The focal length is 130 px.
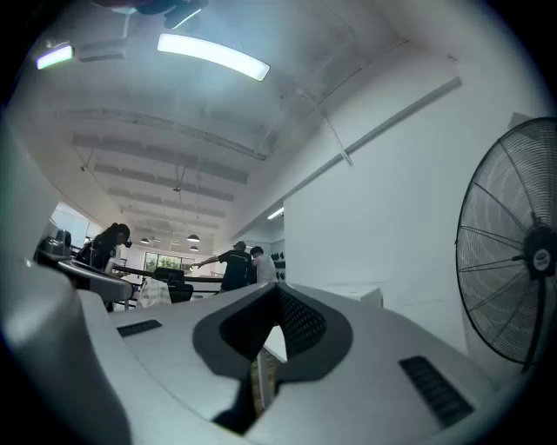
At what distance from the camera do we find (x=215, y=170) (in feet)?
10.066

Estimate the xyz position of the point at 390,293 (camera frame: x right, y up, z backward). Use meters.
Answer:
(0.675, -0.448, -0.599)

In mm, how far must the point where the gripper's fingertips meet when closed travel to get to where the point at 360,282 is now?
959

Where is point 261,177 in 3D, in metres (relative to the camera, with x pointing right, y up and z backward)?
(-0.365, 0.859, -2.578)

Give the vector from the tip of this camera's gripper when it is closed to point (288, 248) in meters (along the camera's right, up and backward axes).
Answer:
(0.113, -0.280, -1.426)

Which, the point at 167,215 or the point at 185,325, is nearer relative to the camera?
the point at 185,325

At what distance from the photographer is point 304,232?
1367mm

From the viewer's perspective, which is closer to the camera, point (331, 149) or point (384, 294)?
point (384, 294)

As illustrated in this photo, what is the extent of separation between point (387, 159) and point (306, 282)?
1.249m

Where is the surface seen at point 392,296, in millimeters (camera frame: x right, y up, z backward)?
(680, -466, -583)

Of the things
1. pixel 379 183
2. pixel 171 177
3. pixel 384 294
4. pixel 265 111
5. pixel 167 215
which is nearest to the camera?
pixel 384 294

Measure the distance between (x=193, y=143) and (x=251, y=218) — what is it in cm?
206.1

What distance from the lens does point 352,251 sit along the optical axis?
88.6 centimetres

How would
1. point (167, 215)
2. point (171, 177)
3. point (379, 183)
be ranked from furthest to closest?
point (167, 215), point (171, 177), point (379, 183)

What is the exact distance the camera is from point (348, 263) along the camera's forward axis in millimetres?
894

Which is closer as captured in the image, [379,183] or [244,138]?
[379,183]

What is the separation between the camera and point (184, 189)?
3475 millimetres

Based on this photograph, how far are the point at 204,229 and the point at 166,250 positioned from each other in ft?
6.874

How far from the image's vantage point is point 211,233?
591.2 centimetres

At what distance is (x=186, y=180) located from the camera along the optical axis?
330.5 cm

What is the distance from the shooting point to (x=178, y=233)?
5.384 m

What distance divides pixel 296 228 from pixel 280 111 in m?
1.713

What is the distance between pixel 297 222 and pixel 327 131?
1079mm

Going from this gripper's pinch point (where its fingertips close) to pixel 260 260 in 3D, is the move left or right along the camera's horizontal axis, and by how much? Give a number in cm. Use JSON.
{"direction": "left", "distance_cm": 33.5}

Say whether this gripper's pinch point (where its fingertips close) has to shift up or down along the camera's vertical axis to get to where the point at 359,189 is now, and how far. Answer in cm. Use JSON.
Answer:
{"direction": "up", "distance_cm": 29.6}

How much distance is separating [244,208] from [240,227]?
476 millimetres

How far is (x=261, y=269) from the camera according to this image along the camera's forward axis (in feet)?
7.338
